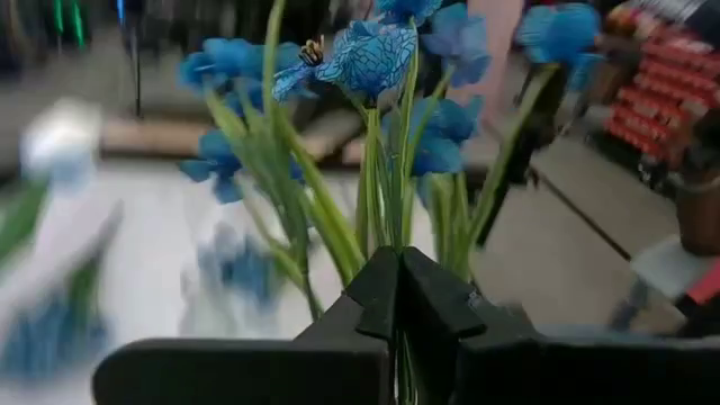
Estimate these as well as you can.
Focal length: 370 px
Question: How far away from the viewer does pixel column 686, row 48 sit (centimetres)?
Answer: Estimated at 310.6 centimetres.

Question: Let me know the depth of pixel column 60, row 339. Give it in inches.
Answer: 13.8 inches from the camera.

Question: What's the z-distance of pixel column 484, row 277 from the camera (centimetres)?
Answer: Depth: 191.9 centimetres.

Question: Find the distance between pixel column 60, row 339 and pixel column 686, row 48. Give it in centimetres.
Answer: Best guess: 439.0 centimetres.

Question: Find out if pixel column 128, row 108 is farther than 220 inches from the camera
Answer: No.

